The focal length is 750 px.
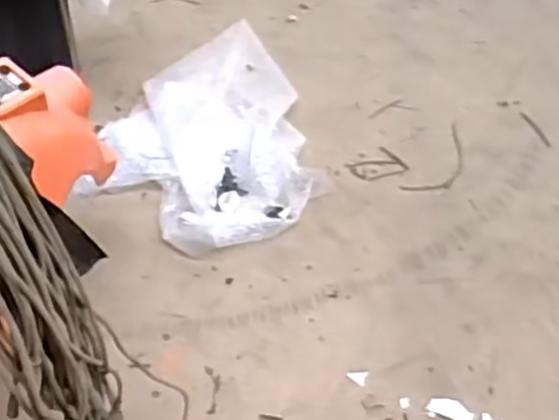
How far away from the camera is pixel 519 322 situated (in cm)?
99.6

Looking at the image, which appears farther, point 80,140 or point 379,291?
point 379,291

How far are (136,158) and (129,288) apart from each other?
0.750 feet

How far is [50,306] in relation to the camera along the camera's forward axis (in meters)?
0.478

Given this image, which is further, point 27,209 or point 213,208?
point 213,208

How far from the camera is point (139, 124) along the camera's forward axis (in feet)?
3.940

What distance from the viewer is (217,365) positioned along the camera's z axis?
3.021 ft

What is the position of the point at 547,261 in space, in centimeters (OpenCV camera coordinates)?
(37.3, 7.3, 106.8)

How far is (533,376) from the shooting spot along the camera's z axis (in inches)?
37.03

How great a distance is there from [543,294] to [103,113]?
2.404ft

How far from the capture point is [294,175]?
1131mm

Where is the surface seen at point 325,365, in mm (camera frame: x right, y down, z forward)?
(57, 193, 927)

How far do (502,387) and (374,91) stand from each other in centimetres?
60.3

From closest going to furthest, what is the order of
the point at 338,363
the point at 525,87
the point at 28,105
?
the point at 28,105, the point at 338,363, the point at 525,87

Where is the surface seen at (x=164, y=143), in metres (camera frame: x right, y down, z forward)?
(-0.180, -0.104, 1.158)

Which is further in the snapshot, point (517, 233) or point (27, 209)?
point (517, 233)

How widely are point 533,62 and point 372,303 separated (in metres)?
0.656

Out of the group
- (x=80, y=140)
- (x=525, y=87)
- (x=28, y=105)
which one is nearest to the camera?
(x=28, y=105)

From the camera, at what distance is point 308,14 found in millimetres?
1515

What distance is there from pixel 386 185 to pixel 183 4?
0.626m

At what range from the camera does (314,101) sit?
4.319ft

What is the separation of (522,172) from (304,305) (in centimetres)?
43.0

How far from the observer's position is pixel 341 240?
1071mm
